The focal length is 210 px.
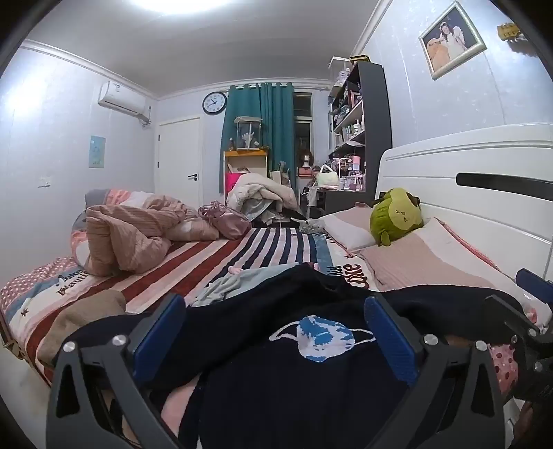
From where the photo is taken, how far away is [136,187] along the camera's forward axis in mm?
2781

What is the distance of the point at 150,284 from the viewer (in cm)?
62.7

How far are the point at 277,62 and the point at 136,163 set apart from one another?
8.569 ft

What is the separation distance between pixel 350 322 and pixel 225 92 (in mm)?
3611

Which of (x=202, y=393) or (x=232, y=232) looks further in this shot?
(x=232, y=232)

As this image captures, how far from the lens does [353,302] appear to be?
1.627 ft

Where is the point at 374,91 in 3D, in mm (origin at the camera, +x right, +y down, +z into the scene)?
(847, -1210, 1369)

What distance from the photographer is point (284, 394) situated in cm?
25.9

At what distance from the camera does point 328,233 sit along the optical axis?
50.78 inches

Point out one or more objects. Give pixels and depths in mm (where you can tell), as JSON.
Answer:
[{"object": "blue-and-white planet motif", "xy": [323, 337], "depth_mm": 413}, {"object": "dark navy sweater", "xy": [301, 363], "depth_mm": 333}, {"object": "pale grey garment", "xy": [225, 285], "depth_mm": 551}, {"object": "pillows", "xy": [415, 256], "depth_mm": 638}, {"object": "striped bed", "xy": [221, 249], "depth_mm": 1059}, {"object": "white headboard", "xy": [467, 180]}]

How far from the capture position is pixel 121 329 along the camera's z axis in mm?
246

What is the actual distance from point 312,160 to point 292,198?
1274mm

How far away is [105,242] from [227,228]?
713 millimetres

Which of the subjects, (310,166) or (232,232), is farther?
(310,166)

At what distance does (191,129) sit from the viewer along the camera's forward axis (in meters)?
3.015

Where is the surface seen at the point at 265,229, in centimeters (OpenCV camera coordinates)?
(-6.7, -2.8, 151.8)

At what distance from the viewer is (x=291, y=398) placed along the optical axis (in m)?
0.249

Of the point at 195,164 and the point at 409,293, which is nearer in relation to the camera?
the point at 409,293
